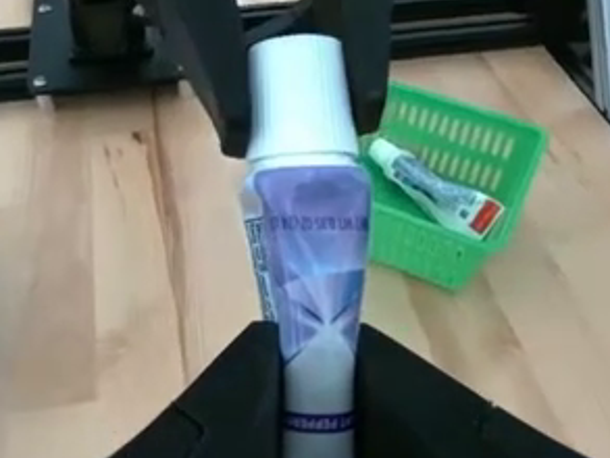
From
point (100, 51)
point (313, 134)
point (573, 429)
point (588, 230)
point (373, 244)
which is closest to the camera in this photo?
point (313, 134)

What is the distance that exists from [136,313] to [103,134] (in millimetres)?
165

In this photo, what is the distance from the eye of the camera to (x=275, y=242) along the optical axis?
9.1 cm

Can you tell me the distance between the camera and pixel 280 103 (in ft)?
0.313

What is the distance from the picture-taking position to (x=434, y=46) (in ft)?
1.859

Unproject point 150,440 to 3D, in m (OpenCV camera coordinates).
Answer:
(-0.016, 0.021, 0.067)

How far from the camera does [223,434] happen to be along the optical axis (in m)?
0.068

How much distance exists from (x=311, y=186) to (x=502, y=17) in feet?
1.810

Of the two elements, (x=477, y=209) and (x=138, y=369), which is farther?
(x=477, y=209)

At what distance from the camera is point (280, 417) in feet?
0.295

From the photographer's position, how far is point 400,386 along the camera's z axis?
0.082 meters

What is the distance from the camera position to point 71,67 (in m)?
0.497

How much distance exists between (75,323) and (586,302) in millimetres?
293

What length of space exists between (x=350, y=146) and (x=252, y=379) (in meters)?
0.035

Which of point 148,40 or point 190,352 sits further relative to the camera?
point 148,40

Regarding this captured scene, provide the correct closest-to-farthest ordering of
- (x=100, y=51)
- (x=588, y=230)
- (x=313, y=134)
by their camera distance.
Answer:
(x=313, y=134)
(x=588, y=230)
(x=100, y=51)

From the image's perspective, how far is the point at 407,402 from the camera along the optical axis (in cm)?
7.7

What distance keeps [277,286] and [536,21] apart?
555 millimetres

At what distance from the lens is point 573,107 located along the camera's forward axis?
1.745 ft

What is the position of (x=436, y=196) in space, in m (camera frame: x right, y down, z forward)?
(0.080, -0.020, 0.425)

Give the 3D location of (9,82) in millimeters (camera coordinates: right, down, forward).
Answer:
(-224, -111, 495)

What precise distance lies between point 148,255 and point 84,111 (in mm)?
156

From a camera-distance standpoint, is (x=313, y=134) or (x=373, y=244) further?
(x=373, y=244)
